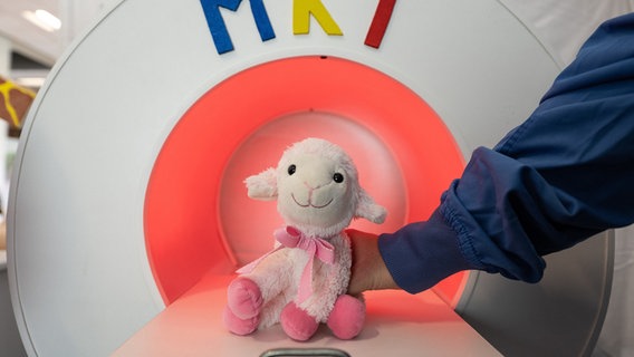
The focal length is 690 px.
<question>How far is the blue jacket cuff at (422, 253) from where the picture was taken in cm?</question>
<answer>77</answer>
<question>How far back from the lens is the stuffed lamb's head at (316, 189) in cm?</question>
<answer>74</answer>
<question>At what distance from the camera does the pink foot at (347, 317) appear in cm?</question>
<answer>73</answer>
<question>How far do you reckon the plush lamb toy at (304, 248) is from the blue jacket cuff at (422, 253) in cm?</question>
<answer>13</answer>
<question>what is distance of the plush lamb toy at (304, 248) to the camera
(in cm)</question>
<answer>77</answer>
